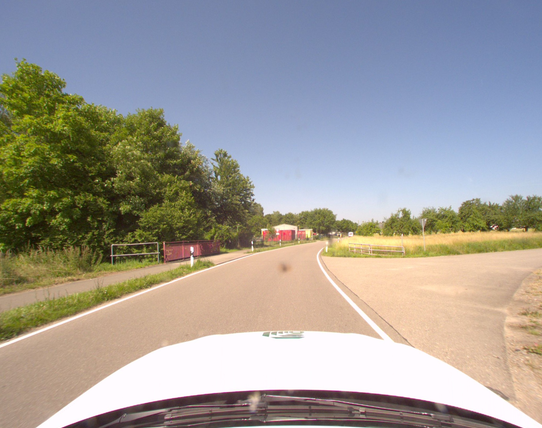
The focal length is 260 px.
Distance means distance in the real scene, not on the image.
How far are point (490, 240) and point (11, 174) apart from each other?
46.4 m

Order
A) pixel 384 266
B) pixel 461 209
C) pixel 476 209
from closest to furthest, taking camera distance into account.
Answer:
pixel 384 266, pixel 476 209, pixel 461 209

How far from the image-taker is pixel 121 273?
1097 centimetres

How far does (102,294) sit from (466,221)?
76370 millimetres

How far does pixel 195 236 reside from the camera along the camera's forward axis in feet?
64.1

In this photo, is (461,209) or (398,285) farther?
(461,209)

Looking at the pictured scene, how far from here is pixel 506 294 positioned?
5.86m

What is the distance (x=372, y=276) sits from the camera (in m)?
9.21

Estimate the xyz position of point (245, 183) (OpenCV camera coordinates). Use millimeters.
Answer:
(-3223, -3819, 33577)

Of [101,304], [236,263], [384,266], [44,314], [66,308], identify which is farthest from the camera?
[236,263]

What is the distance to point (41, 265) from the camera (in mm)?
9764

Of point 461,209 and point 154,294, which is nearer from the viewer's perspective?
point 154,294

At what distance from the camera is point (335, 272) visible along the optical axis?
1075 centimetres

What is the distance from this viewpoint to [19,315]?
461cm

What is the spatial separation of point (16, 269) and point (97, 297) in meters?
4.90

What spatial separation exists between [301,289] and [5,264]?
30.0 ft

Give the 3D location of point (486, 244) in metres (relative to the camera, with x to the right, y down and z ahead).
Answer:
(25.37, 3.61, 29.03)

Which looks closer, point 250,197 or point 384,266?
point 384,266

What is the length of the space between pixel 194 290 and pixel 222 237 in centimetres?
2112

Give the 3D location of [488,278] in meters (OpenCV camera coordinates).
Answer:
(7.09, 2.07, 7.95)

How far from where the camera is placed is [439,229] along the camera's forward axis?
6067 cm

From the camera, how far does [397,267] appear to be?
38.3ft

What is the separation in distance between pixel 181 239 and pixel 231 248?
11.6m
